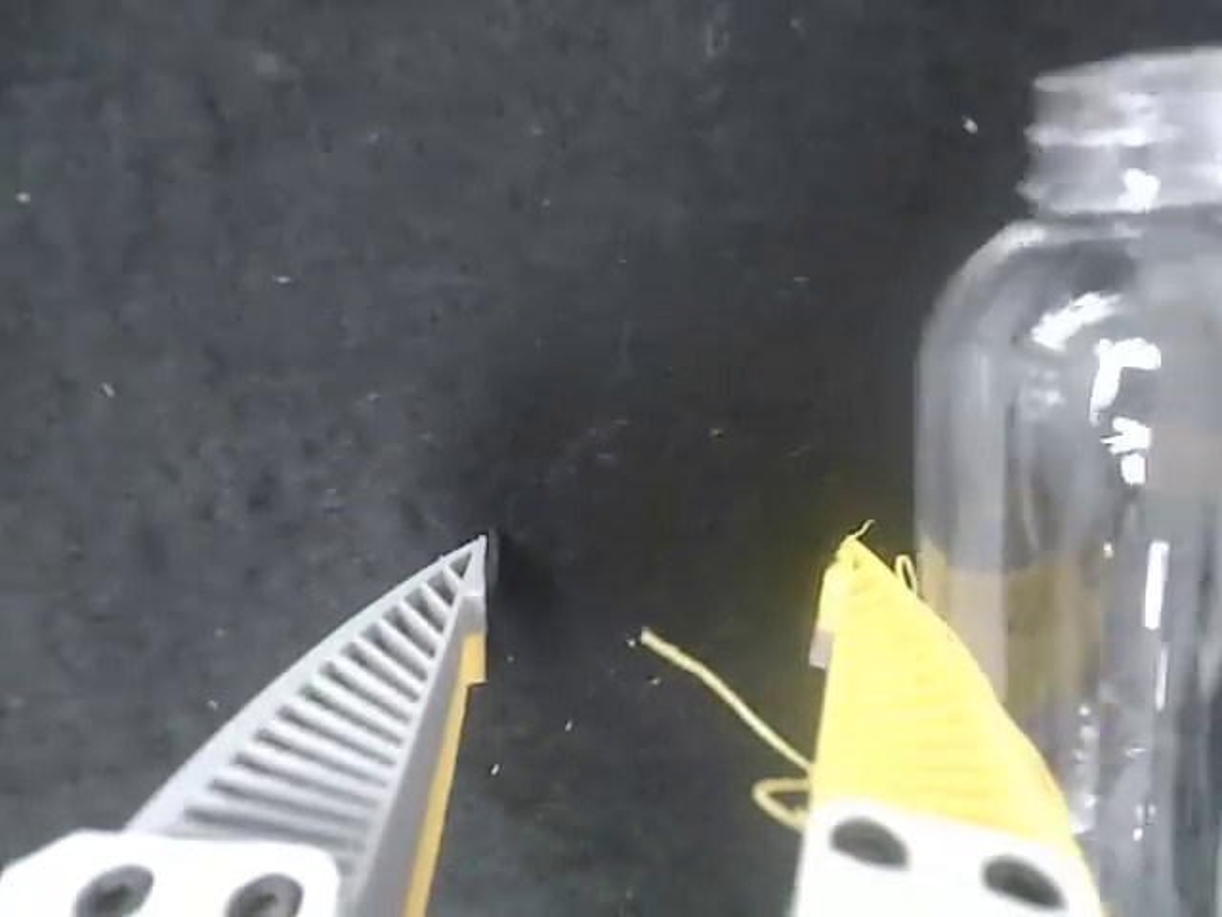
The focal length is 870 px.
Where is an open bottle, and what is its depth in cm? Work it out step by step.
Location: (1070, 440)
Edge pixels: (1068, 69), (1068, 793)
Apparent span = 793 - 69 = 724 px
Real span ~ 10.0 cm
Distance from the camera = focal length * real span / apparent span = 870 * 10.0 / 724 = 12.0 cm
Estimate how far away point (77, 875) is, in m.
0.070
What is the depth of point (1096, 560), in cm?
11.7
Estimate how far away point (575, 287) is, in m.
0.124
